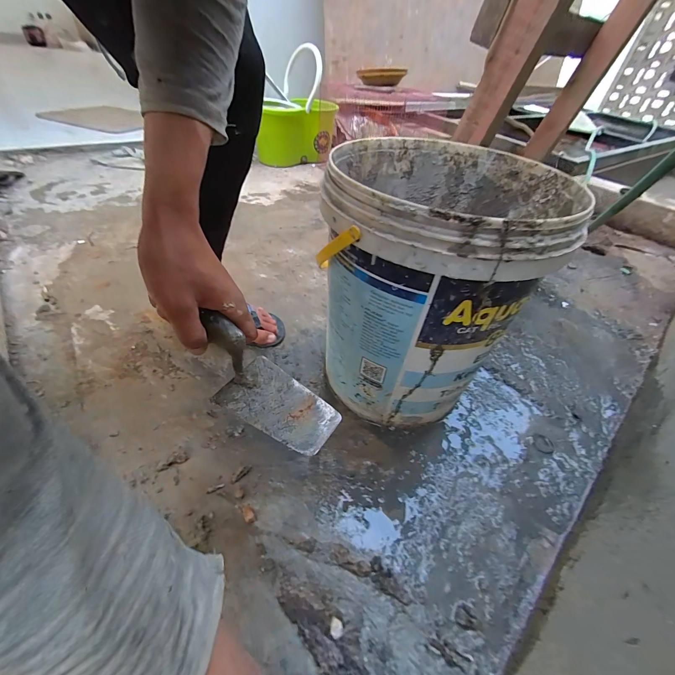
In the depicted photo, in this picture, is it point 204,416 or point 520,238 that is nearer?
point 520,238

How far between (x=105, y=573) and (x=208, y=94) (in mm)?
336

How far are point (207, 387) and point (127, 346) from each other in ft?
0.650

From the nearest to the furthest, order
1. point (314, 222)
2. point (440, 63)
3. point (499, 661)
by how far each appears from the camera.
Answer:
point (499, 661) → point (314, 222) → point (440, 63)

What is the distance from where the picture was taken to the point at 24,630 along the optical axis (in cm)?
14.9

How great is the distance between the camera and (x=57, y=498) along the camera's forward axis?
0.163 m

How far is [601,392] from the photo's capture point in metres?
0.621

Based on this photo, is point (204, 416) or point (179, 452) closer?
point (179, 452)

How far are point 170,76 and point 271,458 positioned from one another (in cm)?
45.5

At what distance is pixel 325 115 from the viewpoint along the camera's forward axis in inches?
54.93

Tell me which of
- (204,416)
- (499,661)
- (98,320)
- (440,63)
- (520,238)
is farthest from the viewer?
(440,63)

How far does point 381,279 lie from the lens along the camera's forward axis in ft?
1.119

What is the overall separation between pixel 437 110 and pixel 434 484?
1.591 m

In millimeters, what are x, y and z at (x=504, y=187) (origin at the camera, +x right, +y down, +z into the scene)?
(255, -228, 466)

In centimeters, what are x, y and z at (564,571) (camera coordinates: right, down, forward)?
(27.3, 28.1, 36.8)

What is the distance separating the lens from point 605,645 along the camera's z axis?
0.242 m

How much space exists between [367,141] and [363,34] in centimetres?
164.7

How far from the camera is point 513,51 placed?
1.669ft

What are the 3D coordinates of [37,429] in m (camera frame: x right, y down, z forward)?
(-0.163, 0.050, 0.167)

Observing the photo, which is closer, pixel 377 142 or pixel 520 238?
pixel 520 238

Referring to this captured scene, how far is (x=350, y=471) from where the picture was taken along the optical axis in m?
0.469

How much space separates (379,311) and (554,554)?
0.404 m

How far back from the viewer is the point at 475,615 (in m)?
0.357
